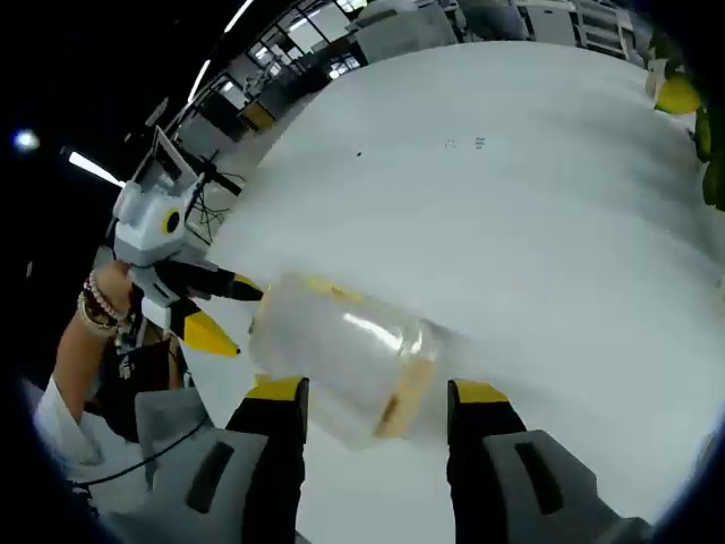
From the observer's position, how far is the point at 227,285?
9.10 inches

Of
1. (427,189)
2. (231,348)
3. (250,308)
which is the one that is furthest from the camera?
(250,308)

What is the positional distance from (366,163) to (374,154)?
22mm

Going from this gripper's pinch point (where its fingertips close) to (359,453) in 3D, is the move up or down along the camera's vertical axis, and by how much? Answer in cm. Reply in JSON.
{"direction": "down", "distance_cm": 12.7}

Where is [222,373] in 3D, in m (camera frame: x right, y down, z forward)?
(-0.281, 0.183, 0.364)

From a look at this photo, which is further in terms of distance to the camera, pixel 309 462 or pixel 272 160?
pixel 272 160

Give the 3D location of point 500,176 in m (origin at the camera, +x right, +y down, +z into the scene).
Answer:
(0.150, -0.117, 0.234)

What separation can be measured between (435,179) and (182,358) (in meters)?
0.968

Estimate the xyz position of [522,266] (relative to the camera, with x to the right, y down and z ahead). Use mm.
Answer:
(140, -9, 191)

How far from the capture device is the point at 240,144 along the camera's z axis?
4.609m

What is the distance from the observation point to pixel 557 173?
0.194 metres

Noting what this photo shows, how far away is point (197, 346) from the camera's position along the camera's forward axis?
0.156 metres

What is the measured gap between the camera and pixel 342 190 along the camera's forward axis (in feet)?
1.204

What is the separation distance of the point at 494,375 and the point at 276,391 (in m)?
0.170

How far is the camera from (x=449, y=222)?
24.8 centimetres

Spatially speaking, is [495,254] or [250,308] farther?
[250,308]

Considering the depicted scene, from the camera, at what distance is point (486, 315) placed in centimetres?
19.5

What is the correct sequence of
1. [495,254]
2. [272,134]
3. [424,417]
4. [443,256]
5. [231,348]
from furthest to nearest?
[272,134]
[443,256]
[495,254]
[424,417]
[231,348]

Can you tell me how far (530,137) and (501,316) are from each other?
0.797ft

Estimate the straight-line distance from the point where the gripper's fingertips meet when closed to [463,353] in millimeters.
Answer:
96

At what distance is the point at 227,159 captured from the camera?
4563 millimetres

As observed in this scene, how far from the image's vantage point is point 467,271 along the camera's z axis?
0.719 ft

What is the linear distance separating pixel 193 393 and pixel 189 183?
0.658m

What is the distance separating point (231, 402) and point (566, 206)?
552mm

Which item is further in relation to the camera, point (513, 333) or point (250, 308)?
point (250, 308)

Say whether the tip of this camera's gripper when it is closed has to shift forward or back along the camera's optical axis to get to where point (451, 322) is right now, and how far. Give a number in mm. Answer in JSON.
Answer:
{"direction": "forward", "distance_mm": 82}

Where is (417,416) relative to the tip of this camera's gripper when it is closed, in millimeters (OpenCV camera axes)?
(31, 72, 62)
